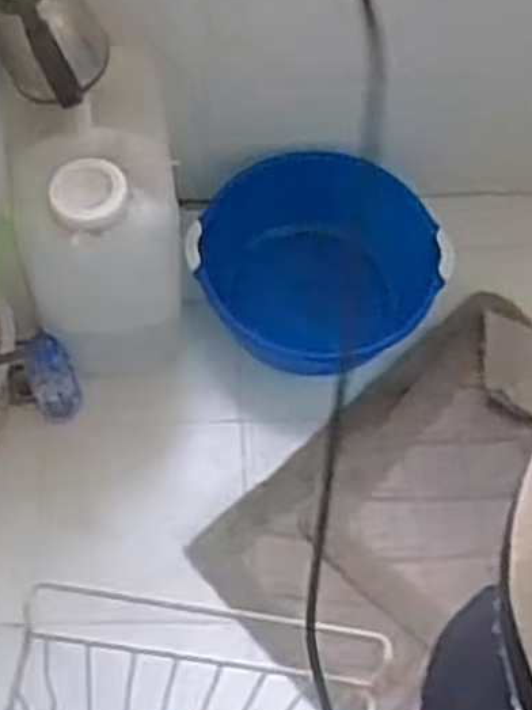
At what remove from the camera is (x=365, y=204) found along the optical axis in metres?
1.617

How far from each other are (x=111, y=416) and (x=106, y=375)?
6.2 centimetres

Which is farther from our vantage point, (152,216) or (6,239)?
(6,239)

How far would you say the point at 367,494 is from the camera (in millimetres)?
1497

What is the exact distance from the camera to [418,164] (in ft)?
5.425

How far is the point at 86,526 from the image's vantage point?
4.806 ft

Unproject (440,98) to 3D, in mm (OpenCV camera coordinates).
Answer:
(261, -388, 1576)

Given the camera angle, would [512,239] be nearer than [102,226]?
No

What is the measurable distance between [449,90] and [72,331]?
67.1 cm

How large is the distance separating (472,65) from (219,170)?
17.44 inches

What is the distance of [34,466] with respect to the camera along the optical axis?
147.8 centimetres

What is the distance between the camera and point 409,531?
1.473 meters

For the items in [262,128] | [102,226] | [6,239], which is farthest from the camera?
[262,128]

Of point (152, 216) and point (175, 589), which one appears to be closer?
point (152, 216)

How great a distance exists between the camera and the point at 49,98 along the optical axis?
1240mm

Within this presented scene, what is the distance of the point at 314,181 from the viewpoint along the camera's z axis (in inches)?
63.54

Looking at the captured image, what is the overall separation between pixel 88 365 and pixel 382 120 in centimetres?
57.6

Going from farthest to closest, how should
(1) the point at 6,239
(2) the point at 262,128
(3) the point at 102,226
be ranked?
(2) the point at 262,128 > (1) the point at 6,239 > (3) the point at 102,226

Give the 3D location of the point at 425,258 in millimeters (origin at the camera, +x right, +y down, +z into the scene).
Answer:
(233, -144, 1553)

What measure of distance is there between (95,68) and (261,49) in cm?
27.7

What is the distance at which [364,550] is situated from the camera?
1452 millimetres

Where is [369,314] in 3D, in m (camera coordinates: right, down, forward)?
(0.149, -0.060, 1.526)

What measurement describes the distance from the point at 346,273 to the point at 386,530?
37.8 centimetres
